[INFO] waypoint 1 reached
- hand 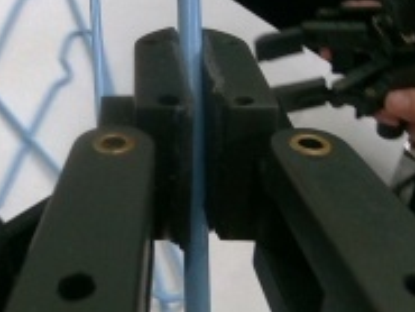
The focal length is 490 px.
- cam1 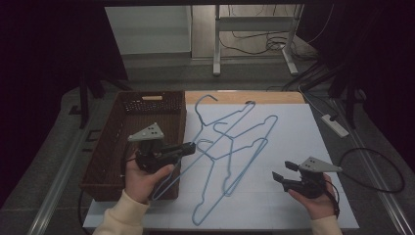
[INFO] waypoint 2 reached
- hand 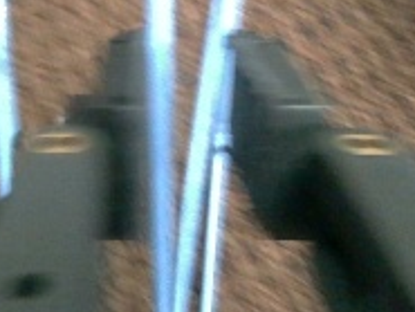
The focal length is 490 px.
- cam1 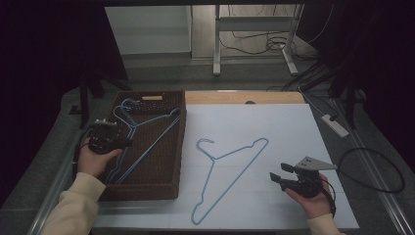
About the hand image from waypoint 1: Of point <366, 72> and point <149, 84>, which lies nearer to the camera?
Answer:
point <149, 84>
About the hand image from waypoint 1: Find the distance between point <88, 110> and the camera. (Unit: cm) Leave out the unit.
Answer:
39.4
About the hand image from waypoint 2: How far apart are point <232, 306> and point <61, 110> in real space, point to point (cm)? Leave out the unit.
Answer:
9.6
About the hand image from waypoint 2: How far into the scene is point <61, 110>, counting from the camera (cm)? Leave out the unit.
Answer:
18.2
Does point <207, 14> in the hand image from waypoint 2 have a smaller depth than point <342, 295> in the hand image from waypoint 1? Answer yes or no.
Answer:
no
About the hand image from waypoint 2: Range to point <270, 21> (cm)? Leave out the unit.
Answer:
21.5
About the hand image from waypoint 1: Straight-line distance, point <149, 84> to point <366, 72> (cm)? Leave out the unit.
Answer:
29.6
